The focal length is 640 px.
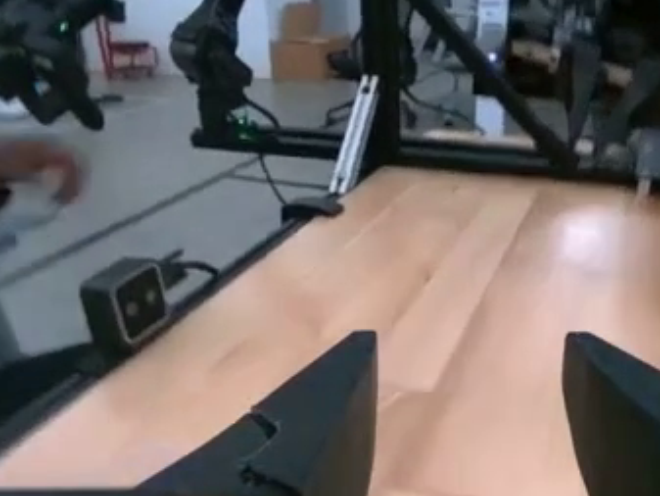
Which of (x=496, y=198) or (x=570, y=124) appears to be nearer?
(x=570, y=124)

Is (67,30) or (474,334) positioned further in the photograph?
(67,30)

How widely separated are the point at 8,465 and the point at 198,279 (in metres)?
0.193

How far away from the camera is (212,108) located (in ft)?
2.887

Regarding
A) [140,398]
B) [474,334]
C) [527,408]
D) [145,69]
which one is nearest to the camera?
[527,408]

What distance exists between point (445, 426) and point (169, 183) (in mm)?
3240

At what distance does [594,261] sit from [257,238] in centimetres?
30.2

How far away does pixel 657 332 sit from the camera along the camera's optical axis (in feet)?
1.337

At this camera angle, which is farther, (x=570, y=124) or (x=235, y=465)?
(x=570, y=124)

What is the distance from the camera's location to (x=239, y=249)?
0.578 meters

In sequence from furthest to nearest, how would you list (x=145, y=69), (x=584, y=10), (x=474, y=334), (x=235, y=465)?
(x=145, y=69)
(x=584, y=10)
(x=474, y=334)
(x=235, y=465)

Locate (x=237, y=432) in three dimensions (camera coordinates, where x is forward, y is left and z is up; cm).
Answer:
(7.1, 1.0, -2.0)

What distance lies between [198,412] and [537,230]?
35.6 cm

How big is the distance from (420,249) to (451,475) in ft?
0.887

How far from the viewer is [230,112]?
89.2 cm

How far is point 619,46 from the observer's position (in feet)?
1.435

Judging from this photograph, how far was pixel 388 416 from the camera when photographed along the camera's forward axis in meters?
0.354

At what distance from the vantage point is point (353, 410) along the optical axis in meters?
0.080

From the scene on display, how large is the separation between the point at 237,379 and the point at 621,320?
264 mm

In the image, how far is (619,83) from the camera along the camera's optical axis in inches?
17.62

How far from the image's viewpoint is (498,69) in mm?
701

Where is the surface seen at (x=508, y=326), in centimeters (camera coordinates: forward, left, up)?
(42.8, -12.4, -5.5)

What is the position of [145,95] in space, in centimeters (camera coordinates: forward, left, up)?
(542.5, 147.1, 124.6)
